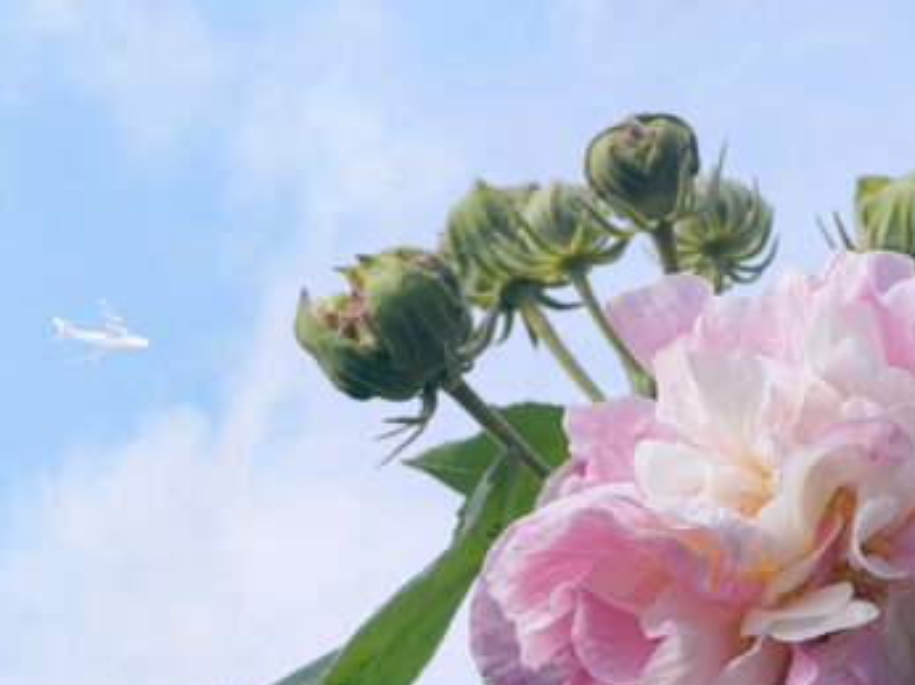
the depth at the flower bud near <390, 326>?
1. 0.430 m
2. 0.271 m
1. 0.430 m

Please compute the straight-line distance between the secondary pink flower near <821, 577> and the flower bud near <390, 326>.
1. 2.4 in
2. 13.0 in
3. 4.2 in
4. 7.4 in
3. 4.2 in

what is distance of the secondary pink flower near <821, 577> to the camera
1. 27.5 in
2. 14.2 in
2. 14.2 in

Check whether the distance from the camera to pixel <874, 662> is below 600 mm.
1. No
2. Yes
2. Yes

